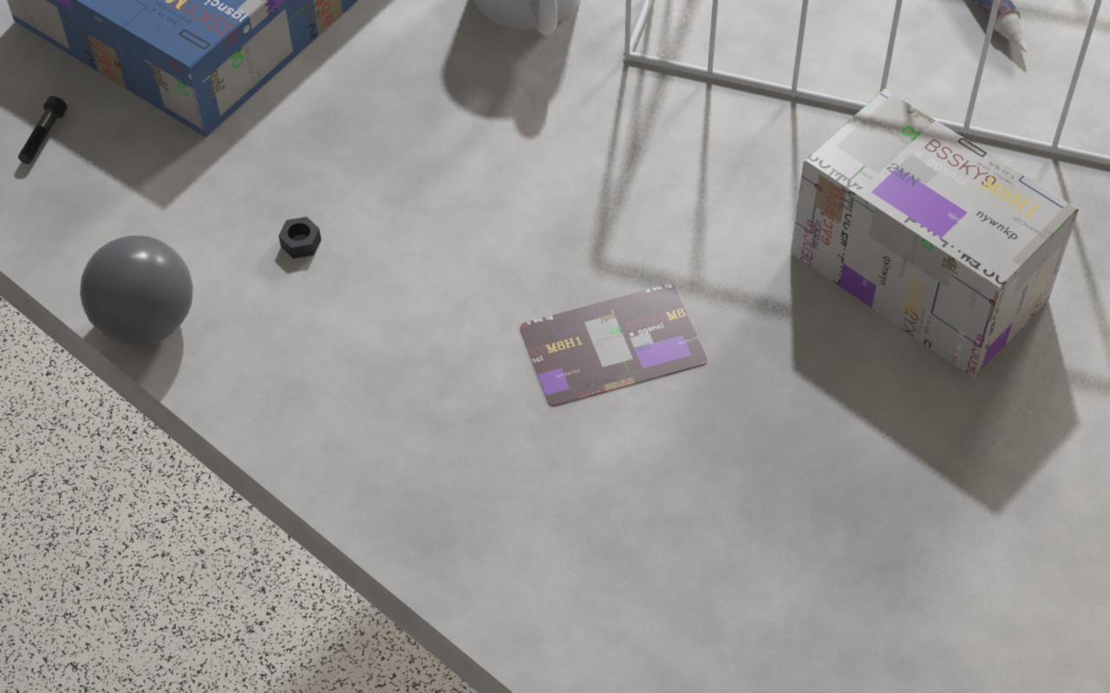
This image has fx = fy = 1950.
At what distance from the camera does the nut at pixel [297, 229] appear? Report lengths in centimetres. Format: JSON
=> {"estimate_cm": 105.0}
Work out how far the ball at pixel [136, 290] is from the camera's viewpoint. Report lengths in centimetres. Format: JSON
=> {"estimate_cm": 97.1}
Guess how far pixel [849, 200] is from the lens. Report lengths in centimetres. Format: JSON
=> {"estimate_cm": 97.4}
i need the depth for the box at pixel [930, 230]
Report lengths in centimetres. Format: JSON
=> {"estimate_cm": 95.3}
What is the depth value of the card at pixel [612, 344]? Report lengths in centimetres. Format: JSON
=> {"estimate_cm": 100.9}
What is the depth value of pixel [498, 106]? Report lengths in centimetres. Format: JSON
=> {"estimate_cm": 110.5}
What depth does the camera see pixel [255, 190] at? Report lengths in centimetres. Format: JSON
=> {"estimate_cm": 107.3}
